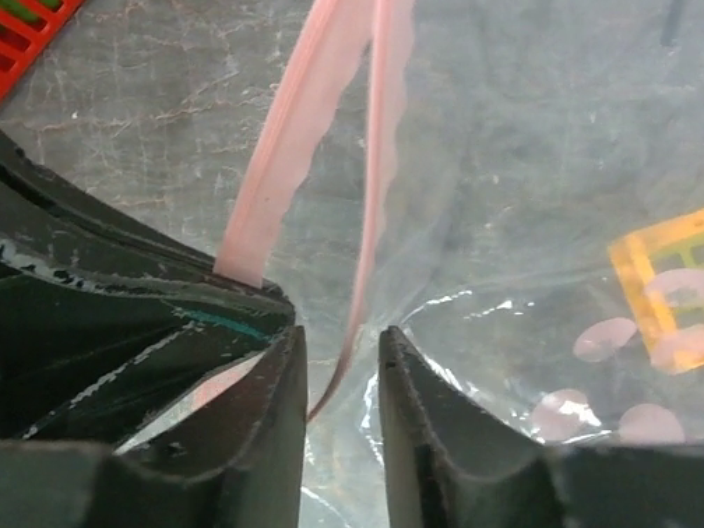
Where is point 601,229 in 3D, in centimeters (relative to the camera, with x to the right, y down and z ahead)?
(12.4, -1.7, 30.1)

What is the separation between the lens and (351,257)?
0.319 metres

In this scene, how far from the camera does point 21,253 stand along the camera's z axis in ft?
0.321

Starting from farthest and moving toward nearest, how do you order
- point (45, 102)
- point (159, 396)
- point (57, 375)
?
point (45, 102) → point (159, 396) → point (57, 375)

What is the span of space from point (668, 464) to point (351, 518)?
30.1cm

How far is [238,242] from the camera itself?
0.150 metres

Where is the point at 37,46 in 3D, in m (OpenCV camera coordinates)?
(-0.177, -0.122, 0.338)

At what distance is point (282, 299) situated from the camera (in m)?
0.170

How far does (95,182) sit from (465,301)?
8.58 inches

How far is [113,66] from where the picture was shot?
1.140 feet

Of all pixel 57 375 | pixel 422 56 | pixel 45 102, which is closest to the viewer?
pixel 57 375

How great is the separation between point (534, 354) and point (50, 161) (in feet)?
0.951

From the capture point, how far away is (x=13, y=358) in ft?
0.404

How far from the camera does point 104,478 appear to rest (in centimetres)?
3.8

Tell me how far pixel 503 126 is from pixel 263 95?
13.0 cm

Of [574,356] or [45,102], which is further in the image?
[45,102]

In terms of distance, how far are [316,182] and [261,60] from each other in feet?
0.249

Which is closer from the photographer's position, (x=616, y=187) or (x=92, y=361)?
(x=92, y=361)

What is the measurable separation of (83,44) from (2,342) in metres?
0.287

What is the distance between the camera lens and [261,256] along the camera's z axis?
0.157m

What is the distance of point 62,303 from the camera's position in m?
0.120

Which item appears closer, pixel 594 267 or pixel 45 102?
pixel 594 267

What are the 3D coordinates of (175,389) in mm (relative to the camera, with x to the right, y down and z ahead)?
(-46, 32, 155)
